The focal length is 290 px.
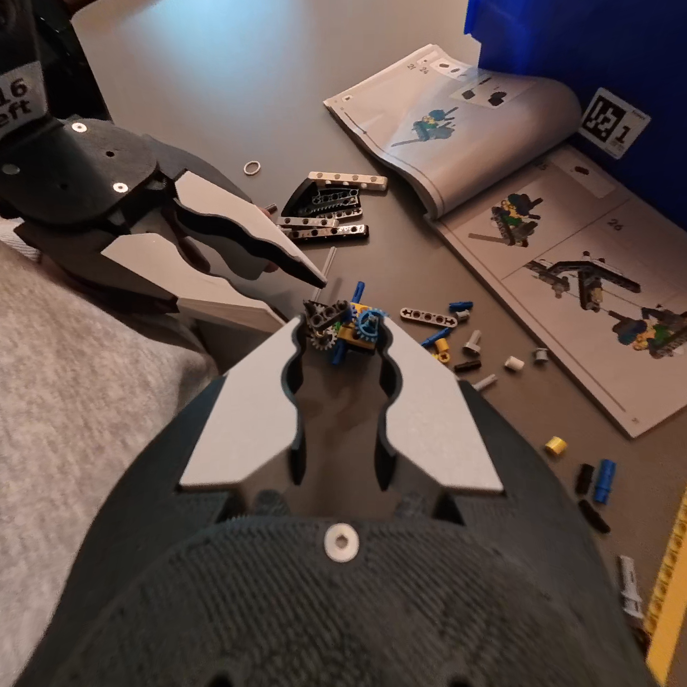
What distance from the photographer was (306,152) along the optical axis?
273mm

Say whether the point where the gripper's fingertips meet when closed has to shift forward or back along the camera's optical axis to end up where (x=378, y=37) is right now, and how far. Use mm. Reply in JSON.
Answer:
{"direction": "forward", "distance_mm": 156}

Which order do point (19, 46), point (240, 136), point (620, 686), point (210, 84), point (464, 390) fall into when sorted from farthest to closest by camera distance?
point (210, 84) → point (240, 136) → point (19, 46) → point (464, 390) → point (620, 686)

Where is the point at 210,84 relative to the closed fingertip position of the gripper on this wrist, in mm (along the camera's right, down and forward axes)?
(-151, -278, 173)

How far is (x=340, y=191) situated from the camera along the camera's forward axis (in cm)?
24.8

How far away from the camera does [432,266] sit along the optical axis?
0.717ft

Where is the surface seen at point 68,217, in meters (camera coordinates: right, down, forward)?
(-0.128, -0.059, 0.134)

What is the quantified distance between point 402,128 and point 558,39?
111 mm

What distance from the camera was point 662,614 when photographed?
0.449ft

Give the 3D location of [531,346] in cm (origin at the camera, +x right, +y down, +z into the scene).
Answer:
(12.4, 0.2, 19.1)

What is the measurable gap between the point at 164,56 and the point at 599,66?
0.458 metres

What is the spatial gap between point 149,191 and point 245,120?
0.206 meters

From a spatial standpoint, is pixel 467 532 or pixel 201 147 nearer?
pixel 467 532

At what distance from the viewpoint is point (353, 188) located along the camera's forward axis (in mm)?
248

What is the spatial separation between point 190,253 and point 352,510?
0.209 meters

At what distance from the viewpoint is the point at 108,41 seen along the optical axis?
38.7 centimetres

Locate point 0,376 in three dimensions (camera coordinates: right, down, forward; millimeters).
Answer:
(-133, 13, 112)

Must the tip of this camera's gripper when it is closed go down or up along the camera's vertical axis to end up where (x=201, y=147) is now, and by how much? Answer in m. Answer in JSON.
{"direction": "up", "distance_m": 0.187}

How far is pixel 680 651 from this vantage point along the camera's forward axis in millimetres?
137

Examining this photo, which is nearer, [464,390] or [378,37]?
[464,390]

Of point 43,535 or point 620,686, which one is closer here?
point 620,686

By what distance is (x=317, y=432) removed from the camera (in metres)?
0.194

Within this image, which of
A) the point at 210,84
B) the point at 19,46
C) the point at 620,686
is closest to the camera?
the point at 620,686

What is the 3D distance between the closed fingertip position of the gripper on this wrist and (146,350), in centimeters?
10.9

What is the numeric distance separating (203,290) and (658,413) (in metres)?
0.261

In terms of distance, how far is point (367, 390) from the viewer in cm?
19.7

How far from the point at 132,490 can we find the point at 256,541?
32 mm
